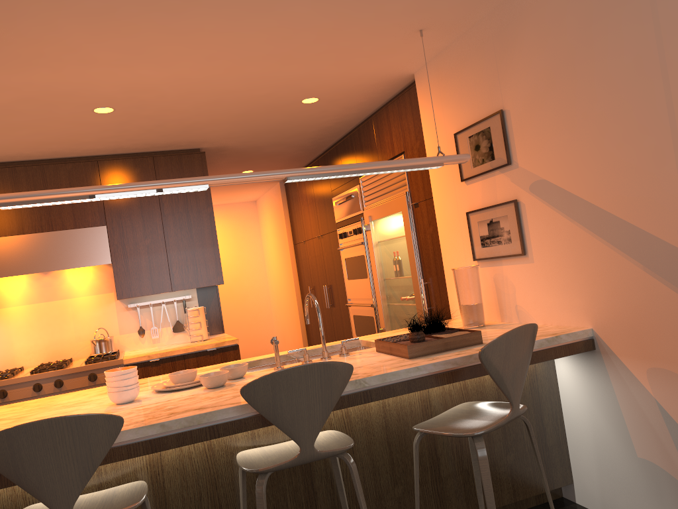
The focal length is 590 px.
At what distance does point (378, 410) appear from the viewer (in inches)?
105

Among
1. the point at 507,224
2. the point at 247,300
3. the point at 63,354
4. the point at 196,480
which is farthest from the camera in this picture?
the point at 247,300

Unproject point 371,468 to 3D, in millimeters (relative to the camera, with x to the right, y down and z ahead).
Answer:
(148, 966, 2647)

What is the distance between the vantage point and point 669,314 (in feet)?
7.62

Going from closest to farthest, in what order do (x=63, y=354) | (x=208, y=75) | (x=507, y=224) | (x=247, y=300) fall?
1. (x=507, y=224)
2. (x=208, y=75)
3. (x=63, y=354)
4. (x=247, y=300)

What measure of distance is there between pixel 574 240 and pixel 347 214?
9.98ft

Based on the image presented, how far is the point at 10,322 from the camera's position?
15.9 ft

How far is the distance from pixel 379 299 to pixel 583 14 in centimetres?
303

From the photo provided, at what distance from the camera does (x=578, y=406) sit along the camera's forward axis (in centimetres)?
289

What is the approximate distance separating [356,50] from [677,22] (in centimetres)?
172

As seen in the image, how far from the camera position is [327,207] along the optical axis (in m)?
6.18

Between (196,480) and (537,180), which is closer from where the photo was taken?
(196,480)

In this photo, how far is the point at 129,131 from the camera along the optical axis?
171 inches

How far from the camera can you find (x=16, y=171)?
15.3ft

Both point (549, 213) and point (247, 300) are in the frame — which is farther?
point (247, 300)

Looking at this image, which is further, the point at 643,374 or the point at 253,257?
the point at 253,257

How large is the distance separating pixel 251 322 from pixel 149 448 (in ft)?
23.0

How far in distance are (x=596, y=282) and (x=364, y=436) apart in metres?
1.26

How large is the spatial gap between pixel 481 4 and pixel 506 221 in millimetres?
1131

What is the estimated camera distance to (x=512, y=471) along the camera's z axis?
2882 millimetres

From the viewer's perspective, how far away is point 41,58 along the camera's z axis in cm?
288

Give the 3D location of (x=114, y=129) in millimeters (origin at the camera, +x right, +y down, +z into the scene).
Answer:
(-1625, -902, 4244)

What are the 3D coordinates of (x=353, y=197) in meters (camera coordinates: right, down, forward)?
(0.13, -0.52, 5.37)
